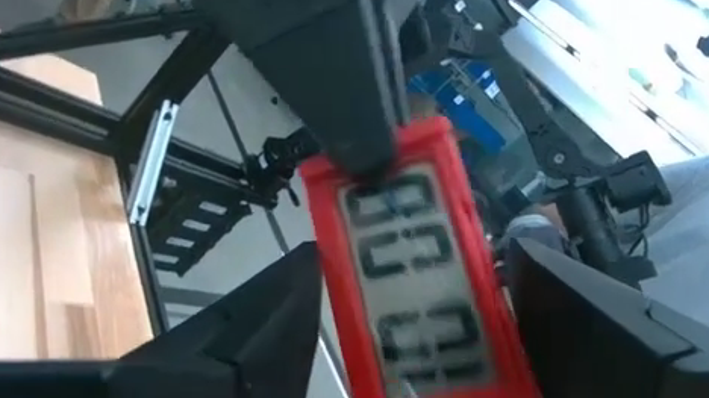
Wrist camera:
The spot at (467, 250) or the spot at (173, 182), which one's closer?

spot at (467, 250)

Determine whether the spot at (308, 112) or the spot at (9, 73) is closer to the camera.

spot at (308, 112)

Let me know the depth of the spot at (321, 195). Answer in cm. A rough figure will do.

11

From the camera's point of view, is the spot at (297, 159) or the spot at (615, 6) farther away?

spot at (615, 6)

